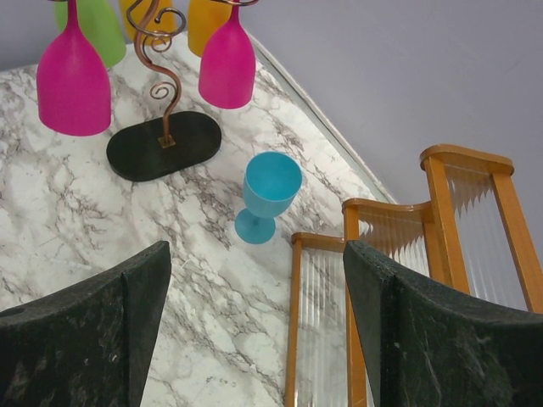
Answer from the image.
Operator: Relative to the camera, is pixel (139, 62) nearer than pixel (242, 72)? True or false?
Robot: false
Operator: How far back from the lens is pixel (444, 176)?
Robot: 0.359 m
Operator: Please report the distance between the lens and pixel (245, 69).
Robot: 0.459 m
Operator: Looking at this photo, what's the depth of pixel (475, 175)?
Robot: 0.386 m
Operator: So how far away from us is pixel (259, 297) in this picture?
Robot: 0.550 m
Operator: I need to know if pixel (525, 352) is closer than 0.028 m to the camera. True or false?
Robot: false
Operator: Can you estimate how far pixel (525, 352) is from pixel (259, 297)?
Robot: 0.520 m
